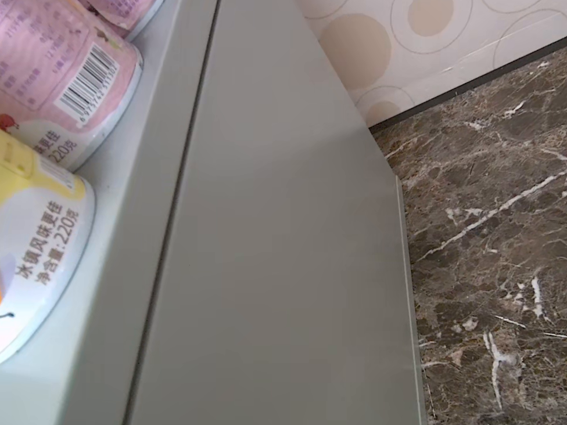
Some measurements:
Which object has the greater depth, the point at (379, 41) or the point at (75, 26)? Answer in JSON.
Answer:
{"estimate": "point at (379, 41)"}
Does the gap between the lens and the point at (197, 330) exceed 0.07 metres? Answer in JSON.
Answer:
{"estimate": true}
Depth comparison between the point at (203, 320) and the point at (548, 23): which is farther? Answer in JSON.
Answer:
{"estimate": "point at (548, 23)"}
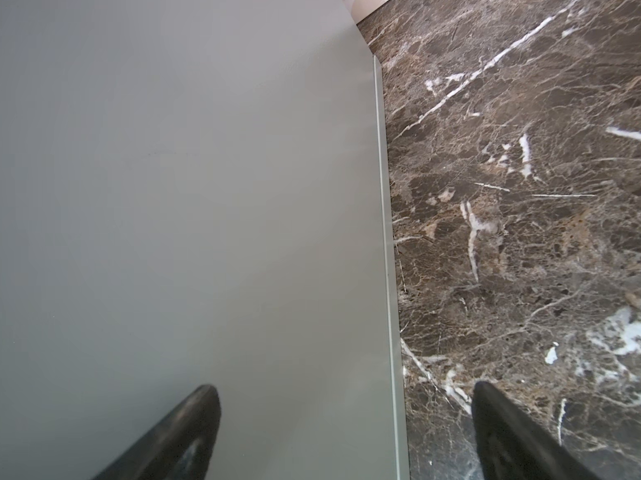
Which object has the greater depth, the point at (66, 200) or the point at (609, 371)? Answer in JSON.
Answer:
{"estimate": "point at (609, 371)"}
Does the gap between the lens and the point at (68, 21) exceed 0.046 metres? Answer in JSON.
Answer:
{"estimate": true}
Depth comparison between the point at (466, 100) and the point at (571, 294): which is farther? Answer in JSON.
Answer:
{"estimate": "point at (466, 100)"}
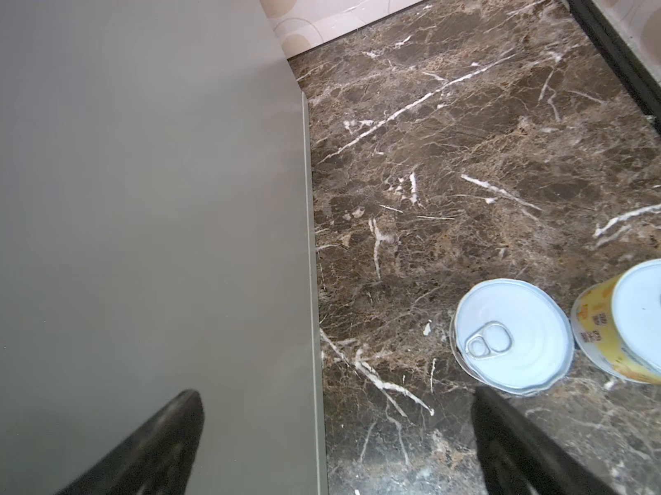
Which object has the greater depth, the point at (590, 130) or the point at (474, 354)? Answer in JSON.
Answer:
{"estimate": "point at (590, 130)"}
Does the gap between the lens and the point at (476, 235) exceed 0.52 metres? Answer in JSON.
Answer:
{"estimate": false}
Depth comparison between the point at (10, 381) and the point at (416, 39): which is farther? Answer in JSON.
Answer:
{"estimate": "point at (416, 39)"}
